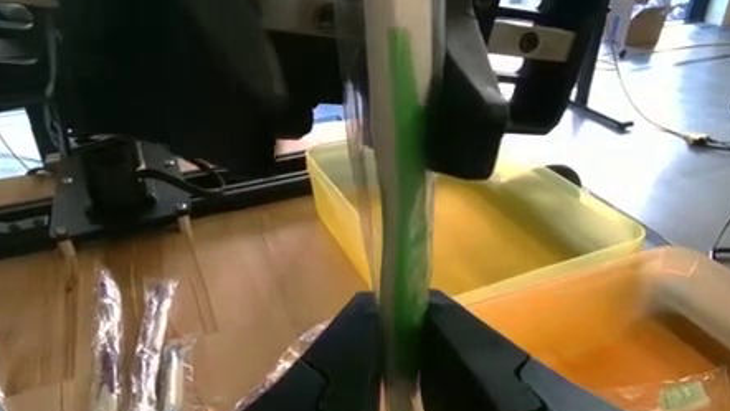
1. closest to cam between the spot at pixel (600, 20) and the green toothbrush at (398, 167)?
the green toothbrush at (398, 167)
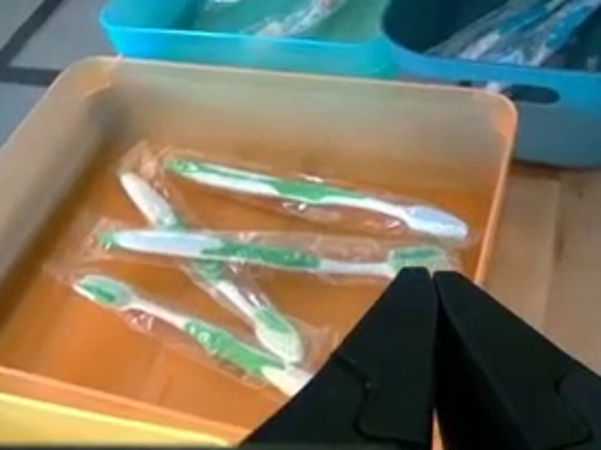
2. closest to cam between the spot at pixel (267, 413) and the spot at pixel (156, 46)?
the spot at pixel (267, 413)
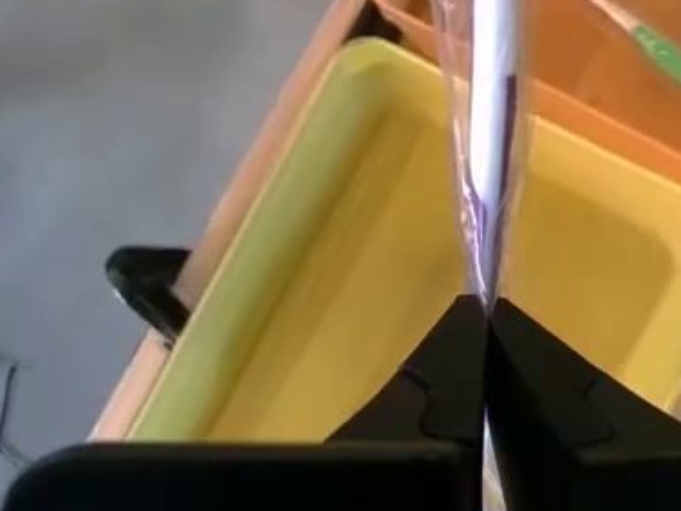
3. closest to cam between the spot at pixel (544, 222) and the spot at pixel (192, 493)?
the spot at pixel (192, 493)
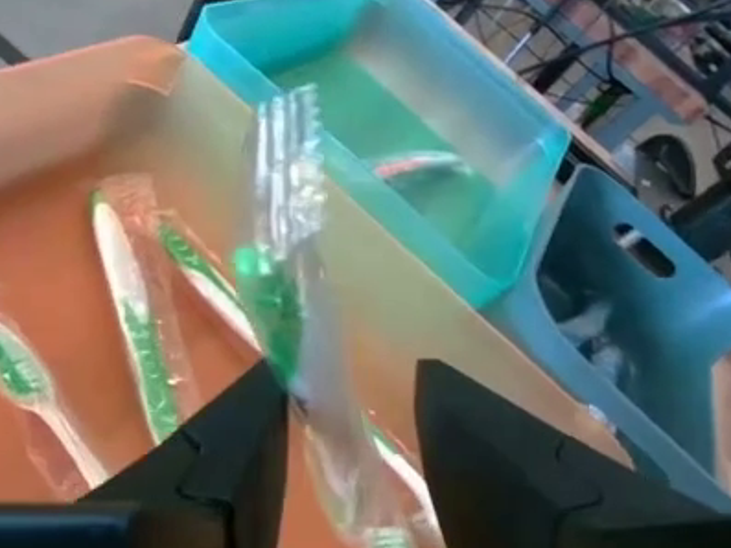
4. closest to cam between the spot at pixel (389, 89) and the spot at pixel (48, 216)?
the spot at pixel (48, 216)
